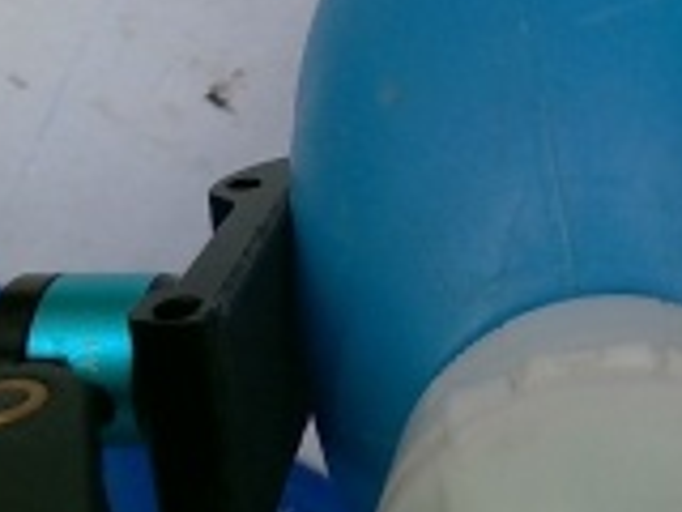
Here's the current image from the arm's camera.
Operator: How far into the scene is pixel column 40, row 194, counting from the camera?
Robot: 29.1 cm from the camera.
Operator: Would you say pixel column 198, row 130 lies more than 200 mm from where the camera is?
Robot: Yes.
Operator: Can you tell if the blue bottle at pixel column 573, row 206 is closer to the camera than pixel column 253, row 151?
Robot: Yes.
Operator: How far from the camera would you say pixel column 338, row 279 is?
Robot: I'd estimate 9.0 cm.
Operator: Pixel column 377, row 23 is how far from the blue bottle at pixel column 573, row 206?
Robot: 3.0 cm or so.
